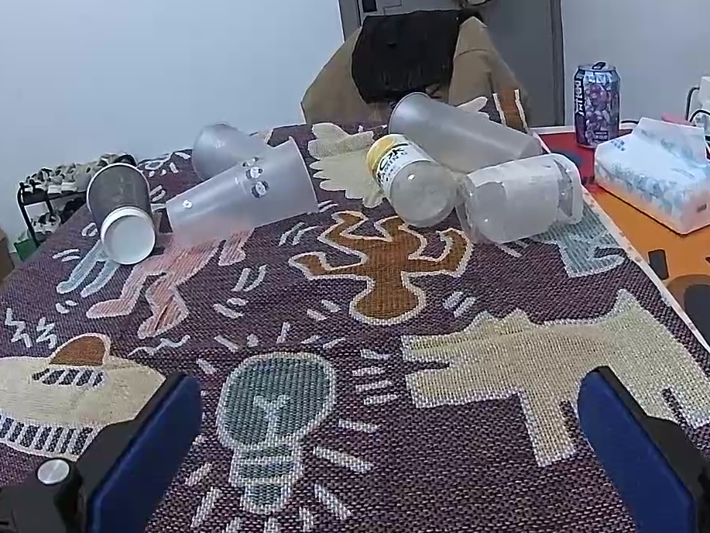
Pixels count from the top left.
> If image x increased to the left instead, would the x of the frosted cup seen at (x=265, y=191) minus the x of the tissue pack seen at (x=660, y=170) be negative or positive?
positive
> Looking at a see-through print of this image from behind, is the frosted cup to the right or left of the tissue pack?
right
